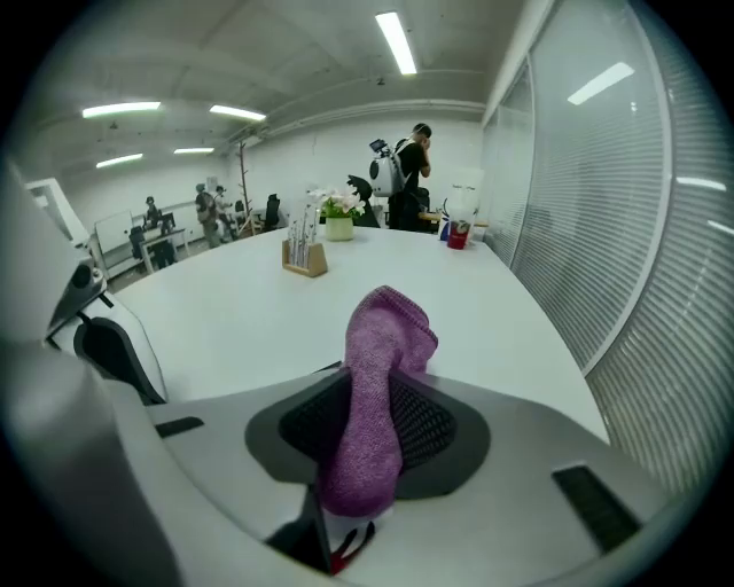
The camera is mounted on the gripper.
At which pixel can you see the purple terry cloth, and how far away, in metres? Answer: (384,343), 0.11 m
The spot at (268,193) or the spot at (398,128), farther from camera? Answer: I'd go with the spot at (268,193).
